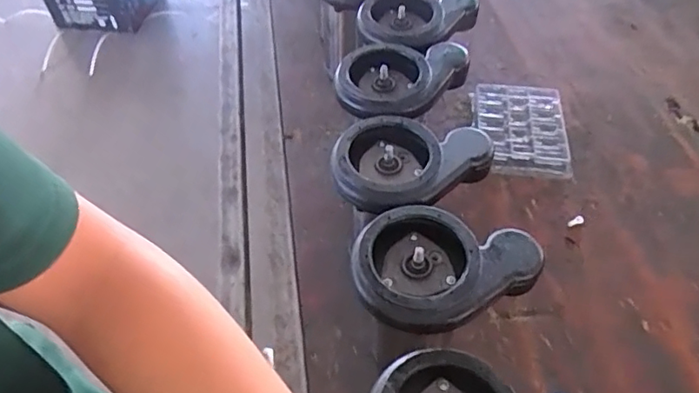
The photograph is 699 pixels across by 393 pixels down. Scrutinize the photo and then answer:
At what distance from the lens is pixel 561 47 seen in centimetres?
99.3

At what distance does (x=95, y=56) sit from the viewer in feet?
7.628

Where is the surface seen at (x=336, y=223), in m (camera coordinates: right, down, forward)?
(-0.017, 0.037, 0.767)

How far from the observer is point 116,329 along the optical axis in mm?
303

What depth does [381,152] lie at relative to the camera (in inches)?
23.70

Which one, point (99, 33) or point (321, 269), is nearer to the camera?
point (321, 269)

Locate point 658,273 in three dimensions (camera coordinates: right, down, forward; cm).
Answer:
(40.2, 10.0, 72.0)

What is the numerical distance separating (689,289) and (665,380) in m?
0.148

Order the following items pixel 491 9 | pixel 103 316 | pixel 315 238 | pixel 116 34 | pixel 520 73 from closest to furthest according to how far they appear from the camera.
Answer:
pixel 103 316
pixel 315 238
pixel 520 73
pixel 491 9
pixel 116 34

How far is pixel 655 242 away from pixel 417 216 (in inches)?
17.19

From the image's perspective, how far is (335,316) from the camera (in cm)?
68.5

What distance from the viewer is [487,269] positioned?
499 mm

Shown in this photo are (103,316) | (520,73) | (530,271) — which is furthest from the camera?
(520,73)

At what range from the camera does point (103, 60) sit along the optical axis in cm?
234.2

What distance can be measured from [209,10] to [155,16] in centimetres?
30.2

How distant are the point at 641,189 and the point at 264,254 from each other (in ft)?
1.820

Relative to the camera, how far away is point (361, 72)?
0.702m

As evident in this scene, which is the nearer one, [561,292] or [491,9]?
[561,292]

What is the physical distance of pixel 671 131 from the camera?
893mm

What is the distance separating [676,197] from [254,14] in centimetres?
81.3

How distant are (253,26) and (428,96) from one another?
568 millimetres

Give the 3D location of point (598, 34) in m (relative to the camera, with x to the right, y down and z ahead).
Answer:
(0.447, -0.291, 0.993)

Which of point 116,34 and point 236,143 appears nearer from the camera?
point 236,143
